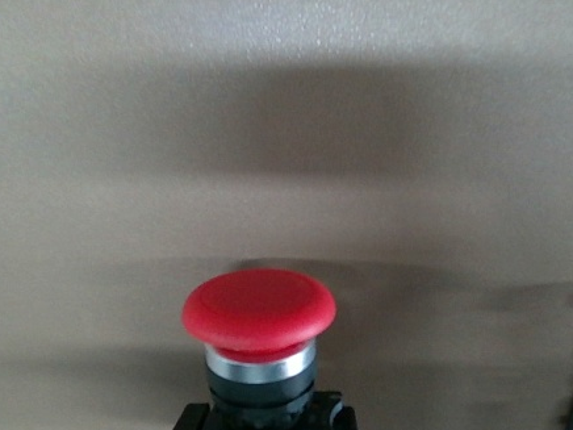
How much distance lies between the red-capped black-and-blue button at (260, 368) and the spot at pixel (271, 345), point to point? Measure in cm.
0.8 cm

How much distance lies between the spot at pixel (452, 392) and the spot at pixel (571, 104), point to point?
Options: 4.9 cm | 2.6 cm | 1.3 cm | 9.5 cm
9.5 cm

How much distance lies between the spot at pixel (8, 249) and the spot at pixel (17, 137), point to point?
Options: 2.6 cm | 3.8 cm
3.8 cm

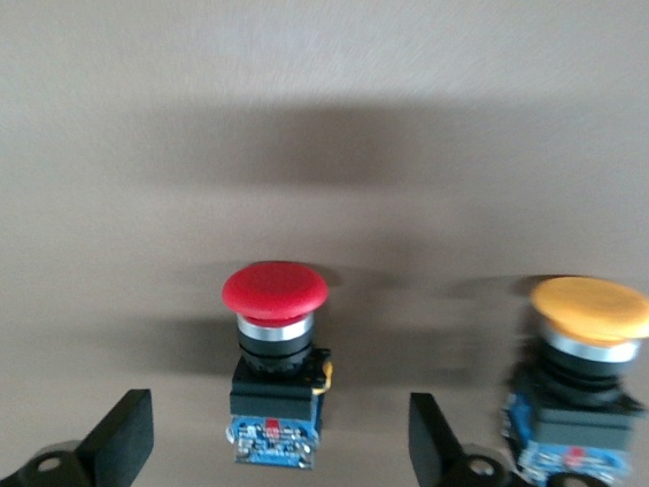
How much distance lies between the spot at pixel (261, 110) and the spot at pixel (194, 209), point to point?
Options: 4.9 cm | 2.8 cm
4.9 cm

How much distance lies between the button at (275, 356) and the orange cap at (595, 310), point to point?
Options: 17.4 cm | 11.4 cm
11.4 cm

How much distance lies between the spot at pixel (95, 75) and the spot at pixel (505, 350), point to point?
Options: 5.7 cm | 37.2 cm | 10.6 cm | 19.9 cm
19.9 cm

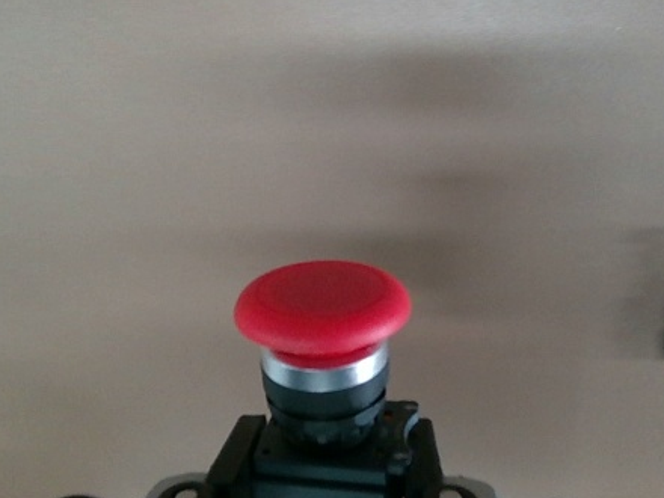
How much distance lies between the spot at pixel (394, 58) and the spot at pixel (106, 451), point to point?
Options: 18.0 cm | 9.6 cm | 33.7 cm
33.7 cm

How much distance lies between the spot at pixel (456, 258) and the spot at pixel (338, 356), point to point?
Options: 14.8 cm | 21.8 cm
21.8 cm

How much distance lies between the spot at pixel (442, 254) and the spot at pixel (464, 285), point to point?
Options: 0.3 cm | 2.3 cm | 1.2 cm | 0.6 cm
2.3 cm

